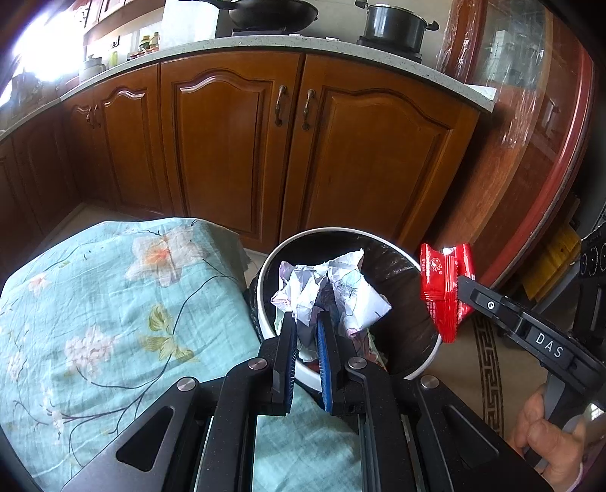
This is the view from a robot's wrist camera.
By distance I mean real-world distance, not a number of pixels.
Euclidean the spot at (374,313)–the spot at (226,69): 25.3 inches
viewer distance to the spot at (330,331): 3.7 inches
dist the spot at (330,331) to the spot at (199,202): 31.8 inches
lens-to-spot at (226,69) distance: 16.7 inches
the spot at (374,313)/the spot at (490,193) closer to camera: the spot at (374,313)
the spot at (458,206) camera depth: 22.9 inches
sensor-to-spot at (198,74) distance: 17.4 inches
